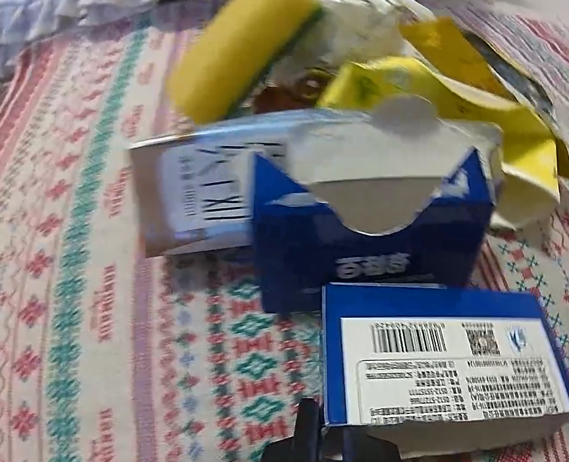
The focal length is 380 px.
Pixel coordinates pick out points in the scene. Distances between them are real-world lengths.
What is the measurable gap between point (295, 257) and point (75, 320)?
0.366 feet

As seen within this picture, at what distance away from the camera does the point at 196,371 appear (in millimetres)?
142

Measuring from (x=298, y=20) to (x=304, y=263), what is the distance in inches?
4.54

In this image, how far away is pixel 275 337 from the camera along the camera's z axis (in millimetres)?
149

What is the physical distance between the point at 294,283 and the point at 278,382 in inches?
1.54

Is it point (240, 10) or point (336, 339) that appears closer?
point (336, 339)

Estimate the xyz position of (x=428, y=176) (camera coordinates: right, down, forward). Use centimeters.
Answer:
(4.9, -2.0, 12.4)

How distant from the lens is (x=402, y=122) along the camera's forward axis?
0.430ft

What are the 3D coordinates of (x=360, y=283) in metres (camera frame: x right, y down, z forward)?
(0.028, 0.019, 0.136)

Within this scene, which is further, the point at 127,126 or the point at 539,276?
the point at 127,126

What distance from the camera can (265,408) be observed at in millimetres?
132

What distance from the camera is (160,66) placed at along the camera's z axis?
0.291 meters

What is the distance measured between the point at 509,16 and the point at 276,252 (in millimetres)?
488

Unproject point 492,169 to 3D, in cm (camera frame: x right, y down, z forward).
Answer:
(8.0, -2.8, 13.3)

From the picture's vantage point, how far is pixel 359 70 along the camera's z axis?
16.3 centimetres

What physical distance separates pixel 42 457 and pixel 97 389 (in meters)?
0.044

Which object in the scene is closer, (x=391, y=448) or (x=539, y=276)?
(x=391, y=448)

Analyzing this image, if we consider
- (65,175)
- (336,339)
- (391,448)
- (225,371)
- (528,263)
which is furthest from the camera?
(65,175)

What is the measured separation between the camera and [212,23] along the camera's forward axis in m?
0.187

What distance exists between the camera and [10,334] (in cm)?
15.5

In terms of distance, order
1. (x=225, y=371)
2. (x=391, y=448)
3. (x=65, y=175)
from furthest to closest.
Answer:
(x=65, y=175)
(x=225, y=371)
(x=391, y=448)

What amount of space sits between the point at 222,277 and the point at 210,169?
5.2 cm

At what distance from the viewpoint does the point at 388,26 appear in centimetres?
18.6
